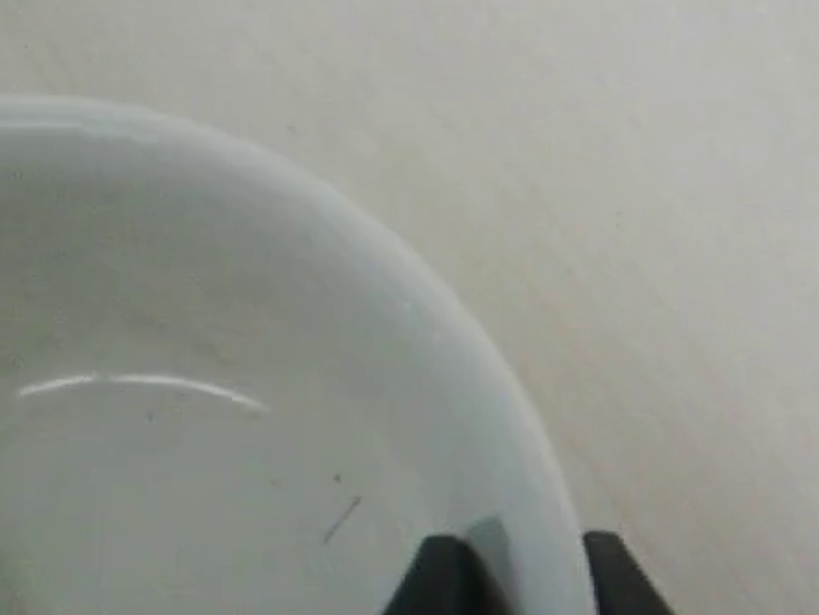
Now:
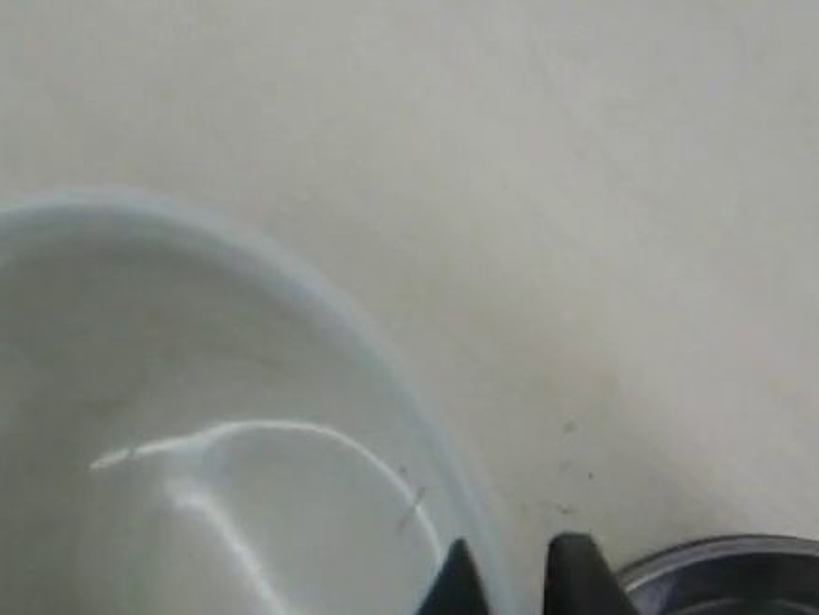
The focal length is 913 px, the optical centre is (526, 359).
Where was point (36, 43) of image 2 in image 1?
out of view
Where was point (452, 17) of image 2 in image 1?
out of view
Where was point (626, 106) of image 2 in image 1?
out of view
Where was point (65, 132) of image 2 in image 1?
out of view
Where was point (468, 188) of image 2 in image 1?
[633, 107]
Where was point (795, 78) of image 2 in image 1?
out of view
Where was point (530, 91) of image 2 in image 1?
out of view
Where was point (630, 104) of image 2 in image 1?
out of view
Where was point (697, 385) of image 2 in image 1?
out of view
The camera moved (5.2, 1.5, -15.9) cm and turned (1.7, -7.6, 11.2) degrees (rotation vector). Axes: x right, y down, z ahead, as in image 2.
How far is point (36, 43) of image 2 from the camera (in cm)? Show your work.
Match in image 1: out of view, so can't triangulate
Depth by eye ≈ 33.4 cm
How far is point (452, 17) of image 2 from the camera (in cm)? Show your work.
Match in image 1: out of view, so can't triangulate
Depth by eye ≈ 33.3 cm
